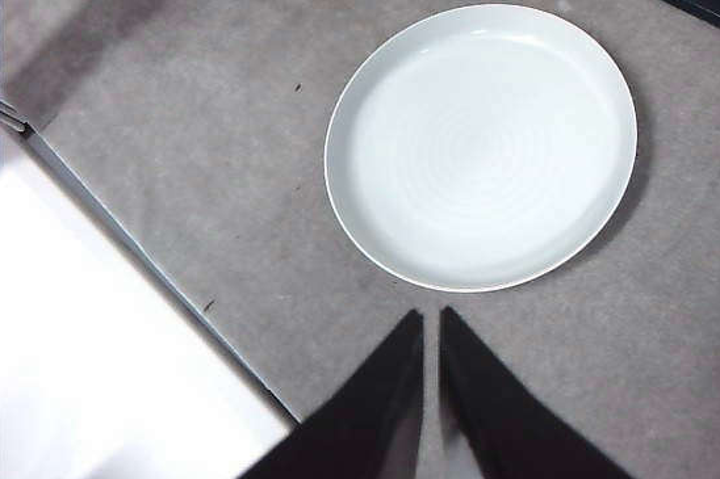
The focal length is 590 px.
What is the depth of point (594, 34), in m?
0.372
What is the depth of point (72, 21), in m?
0.503
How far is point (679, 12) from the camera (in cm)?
36.2
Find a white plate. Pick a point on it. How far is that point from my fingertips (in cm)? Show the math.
Where the fingertips would meet: pixel (433, 328), depth: about 12.3 cm
White plate: pixel (480, 147), depth: about 36.2 cm
Ahead = object depth - fingertip depth = 36.2 - 12.3 = 23.9 cm
Right of the fingertips: about 3.1 cm
Down from the fingertips: about -5.3 cm
Total distance = sqrt(ahead^2 + right^2 + down^2) = sqrt(23.9^2 + 3.1^2 + (-5.3)^2) = 24.7 cm
